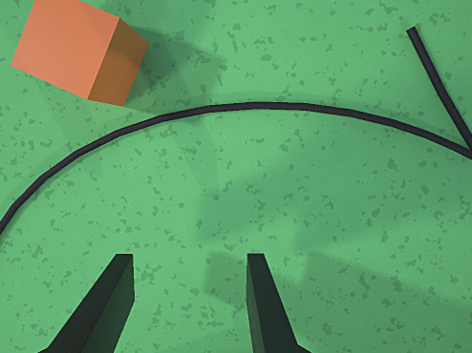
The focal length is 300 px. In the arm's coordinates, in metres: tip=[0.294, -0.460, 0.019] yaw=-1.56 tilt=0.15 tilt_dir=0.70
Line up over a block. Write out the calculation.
Block: pixel (79, 48)
Spot straight below the gripper: (200, 252)
Gap right in the picture ≈ -0.039 m
Gap up in the picture ≈ 0.085 m
Picture right, in the arm's axes = (cos(yaw), sin(yaw)) = (cos(-1.56), sin(-1.56)) = (0.011, -1.000)
Picture up, in the arm's axes = (-sin(yaw), cos(yaw)) = (1.000, 0.011)
Move = gap right × picture right + gap up × picture up = -0.039 × (0.011, -1.000) + 0.085 × (1.000, 0.011) = (0.085, 0.040) m
Target = tip + move = (0.294, -0.460) + (0.085, 0.040) = (0.379, -0.420) m
Distance to move = √(0.085² + 0.040²) = 0.094 m
Lined up to begin with (within 0.02 m)? 0.094 ≥ 0.02, so no
